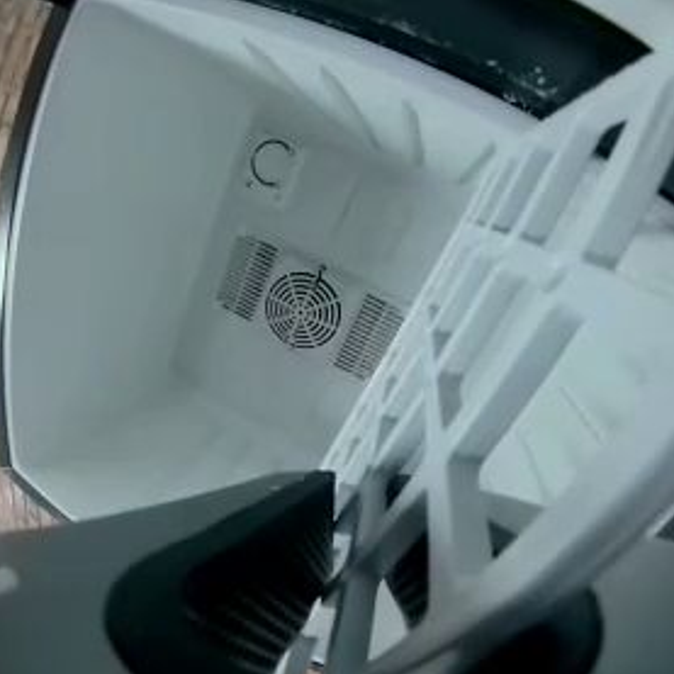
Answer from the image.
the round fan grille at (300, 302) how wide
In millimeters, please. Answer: I'd put it at 79 millimeters.
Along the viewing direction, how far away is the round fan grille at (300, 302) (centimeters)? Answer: Maybe 37.8 centimeters.
